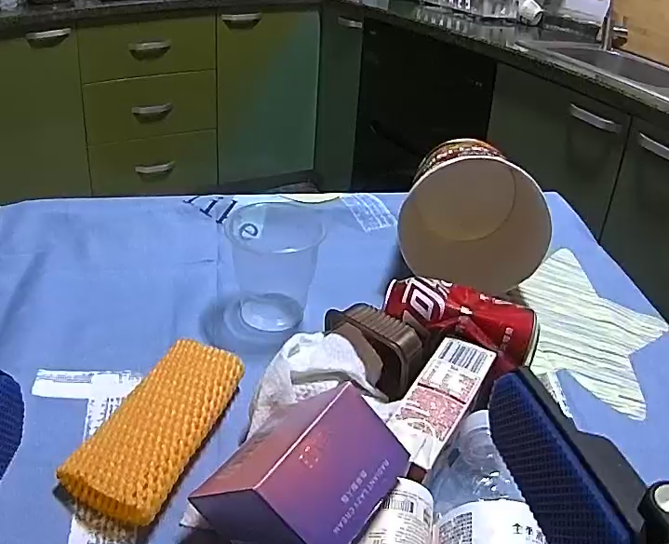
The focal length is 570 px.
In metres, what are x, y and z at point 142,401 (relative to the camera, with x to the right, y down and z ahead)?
(-0.119, 0.084, 0.342)

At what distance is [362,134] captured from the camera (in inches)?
73.83

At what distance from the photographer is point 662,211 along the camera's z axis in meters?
0.97

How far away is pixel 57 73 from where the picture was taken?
156.7cm

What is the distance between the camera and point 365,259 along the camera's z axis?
54.6 centimetres

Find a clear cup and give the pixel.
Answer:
(277, 267)

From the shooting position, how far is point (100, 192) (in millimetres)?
1872

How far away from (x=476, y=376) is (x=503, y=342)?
3.7cm

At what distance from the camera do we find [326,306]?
1.592 ft

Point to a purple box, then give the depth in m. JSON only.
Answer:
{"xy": [301, 482], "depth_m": 0.241}

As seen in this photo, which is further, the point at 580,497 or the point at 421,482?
the point at 421,482

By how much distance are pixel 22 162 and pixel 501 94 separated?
149.0 centimetres

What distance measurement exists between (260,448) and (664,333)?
1.348 ft

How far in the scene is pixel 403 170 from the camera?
172.0 centimetres

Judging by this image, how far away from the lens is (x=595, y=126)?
1071 millimetres

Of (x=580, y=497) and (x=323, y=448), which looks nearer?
(x=580, y=497)

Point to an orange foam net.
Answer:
(152, 430)

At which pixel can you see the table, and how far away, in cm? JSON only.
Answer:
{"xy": [31, 277], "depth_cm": 47.5}

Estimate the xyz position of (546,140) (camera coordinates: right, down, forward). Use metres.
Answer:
(0.482, -0.281, 1.199)

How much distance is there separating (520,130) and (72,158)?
4.611 feet

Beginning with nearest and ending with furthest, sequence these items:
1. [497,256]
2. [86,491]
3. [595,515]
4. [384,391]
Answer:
[595,515], [86,491], [384,391], [497,256]
